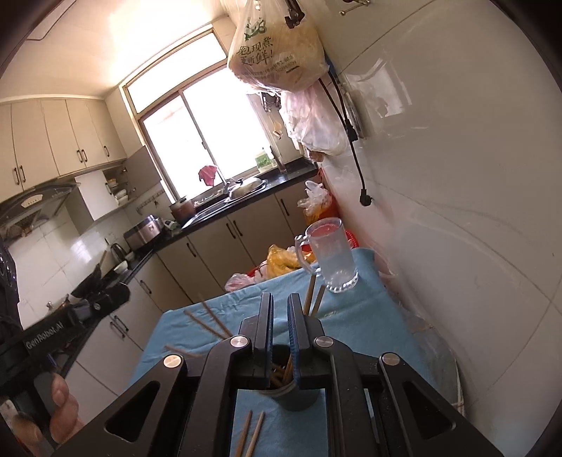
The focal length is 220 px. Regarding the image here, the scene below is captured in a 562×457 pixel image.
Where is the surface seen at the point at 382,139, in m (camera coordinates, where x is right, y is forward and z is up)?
(0.220, 0.373, 0.215)

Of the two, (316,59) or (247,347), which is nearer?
(247,347)

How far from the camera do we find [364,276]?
468 millimetres

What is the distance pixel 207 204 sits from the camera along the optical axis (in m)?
1.992

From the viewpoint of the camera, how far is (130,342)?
1.003 metres

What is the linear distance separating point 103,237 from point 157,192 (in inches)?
29.10

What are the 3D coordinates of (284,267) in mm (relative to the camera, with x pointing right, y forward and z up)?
(33, 905, -103)

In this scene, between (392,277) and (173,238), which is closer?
(392,277)

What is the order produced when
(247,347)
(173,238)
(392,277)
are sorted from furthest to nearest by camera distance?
1. (173,238)
2. (392,277)
3. (247,347)

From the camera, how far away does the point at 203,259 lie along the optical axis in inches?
64.91

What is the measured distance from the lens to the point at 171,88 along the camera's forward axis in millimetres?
1565

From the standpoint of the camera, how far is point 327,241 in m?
0.418

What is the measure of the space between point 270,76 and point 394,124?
29.2cm

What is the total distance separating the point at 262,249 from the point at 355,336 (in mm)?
1299

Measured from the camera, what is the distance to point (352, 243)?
818 millimetres

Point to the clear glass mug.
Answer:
[332, 255]

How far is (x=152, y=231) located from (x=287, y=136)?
1.403 m

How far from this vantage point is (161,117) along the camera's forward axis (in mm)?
1712
